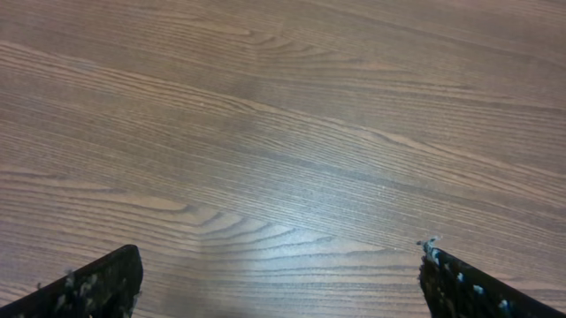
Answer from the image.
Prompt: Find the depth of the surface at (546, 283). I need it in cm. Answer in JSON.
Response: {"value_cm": 37.4}

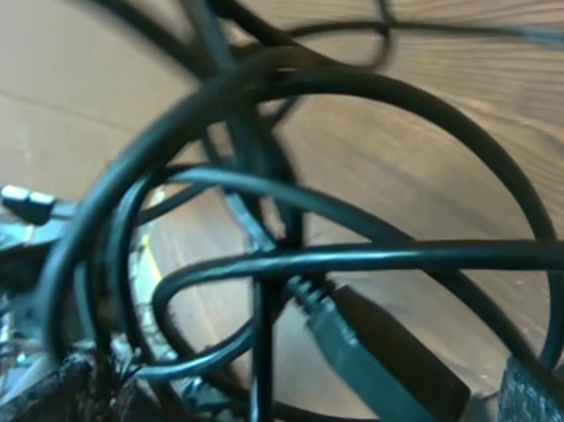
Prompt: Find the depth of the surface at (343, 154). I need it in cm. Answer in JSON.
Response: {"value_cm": 50.3}

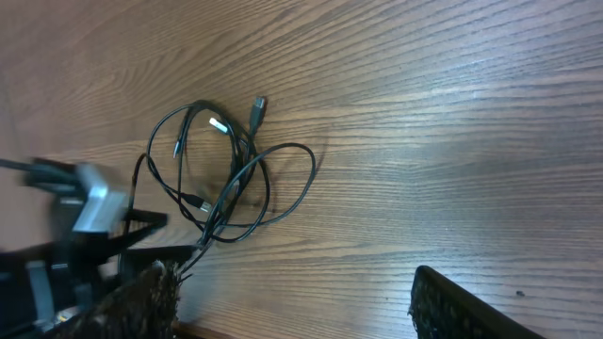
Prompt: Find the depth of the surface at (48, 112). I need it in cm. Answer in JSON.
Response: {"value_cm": 68.4}

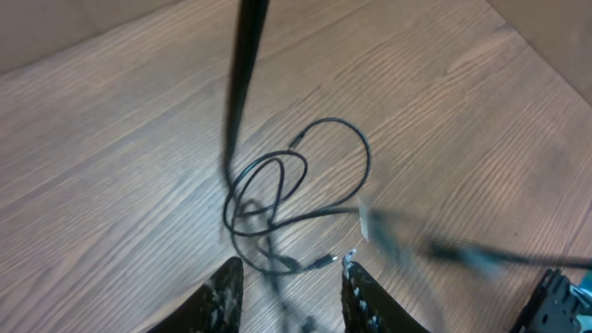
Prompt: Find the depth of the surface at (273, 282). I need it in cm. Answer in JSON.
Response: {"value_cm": 40.5}

